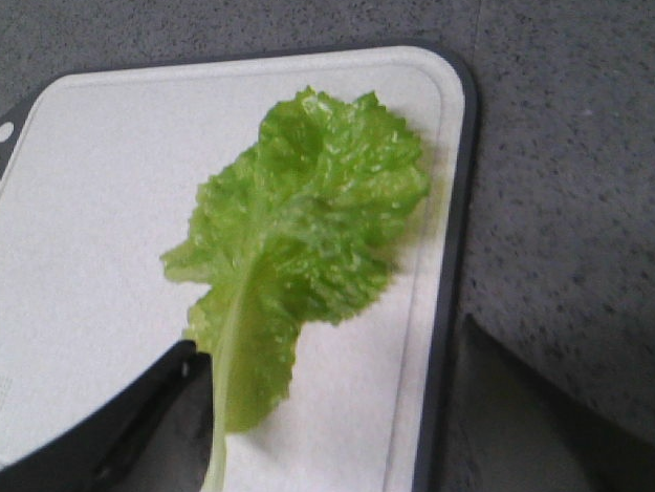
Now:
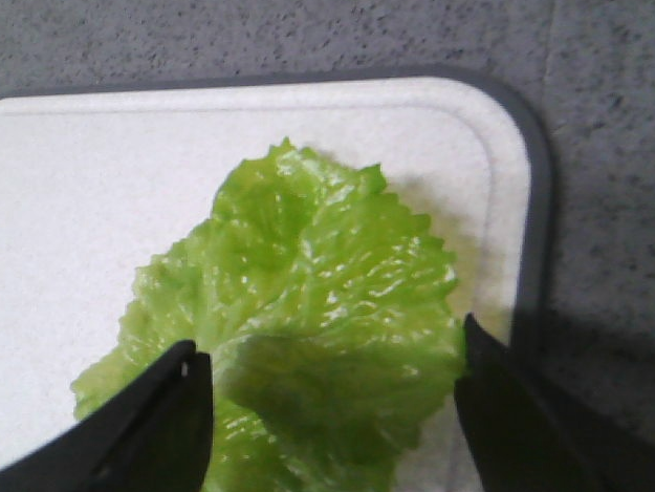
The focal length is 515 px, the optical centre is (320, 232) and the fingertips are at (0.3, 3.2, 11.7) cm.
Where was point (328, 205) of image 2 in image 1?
[342, 118]
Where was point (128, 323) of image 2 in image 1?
[194, 222]
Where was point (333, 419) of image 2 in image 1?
[348, 237]
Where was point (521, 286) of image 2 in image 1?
[458, 166]
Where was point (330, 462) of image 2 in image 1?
[351, 254]
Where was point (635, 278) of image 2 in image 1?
[524, 159]
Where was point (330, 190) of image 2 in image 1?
[342, 111]
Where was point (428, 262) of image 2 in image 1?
[404, 145]
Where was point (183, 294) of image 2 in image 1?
[236, 196]
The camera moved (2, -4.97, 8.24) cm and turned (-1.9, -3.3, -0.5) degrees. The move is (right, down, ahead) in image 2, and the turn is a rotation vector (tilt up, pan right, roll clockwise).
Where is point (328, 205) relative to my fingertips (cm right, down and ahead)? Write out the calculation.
In image 1: (342, 118)
Lens distortion: small
Corrected for the turn = (342, 118) rotated by (1.9, 3.3, 0.5) degrees = (373, 100)
Parallax in y = 100 - 205 = -105 px
Pixels from centre = 100 - 232 = -132 px
Depth = (focal length · move down - pixels from centre · move ahead) / parallax = (515 · (-4.97) - (-132) · 8.24) / (-105) = (-2559.55 - (-1087.68)) / (-105) = -1471.87 / (-105) = 14.0 cm
Right of the camera = (x - centre x) · depth / focal length = (328 - 320) · 14.0 / 515 = 0.2 cm
Down from the camera = (y - centre y) · depth / focal length = (205 - 232) · 14.0 / 515 = -0.7 cm
Offset = (right, down, depth) - fingertips = (0.2, -0.7, 14.0) - (0.3, 3.2, 11.7) = (-0.1, -3.9, 2.3) cm
Between the fingers? no
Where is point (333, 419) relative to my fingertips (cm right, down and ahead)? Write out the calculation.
In image 1: (348, 237)
Lens distortion: small
Corrected for the turn = (348, 237) rotated by (1.9, 3.3, 0.5) degrees = (378, 220)
Parallax in y = 220 - 419 = -199 px
Pixels from centre = 220 - 232 = -12 px
Depth = (focal length · move down - pixels from centre · move ahead) / parallax = (515 · (-4.97) - (-12) · 8.24) / (-199) = (-2559.55 - (-98.88)) / (-199) = -2460.67 / (-199) = 12.4 cm
Right of the camera = (x - centre x) · depth / focal length = (333 - 320) · 12.4 / 515 = 0.3 cm
Down from the camera = (y - centre y) · depth / focal length = (419 - 232) · 12.4 / 515 = 4.5 cm
Offset = (right, down, depth) - fingertips = (0.3, 4.5, 12.4) - (0.3, 3.2, 11.7) = (0.0, 1.3, 0.7) cm
Between the fingers? maybe
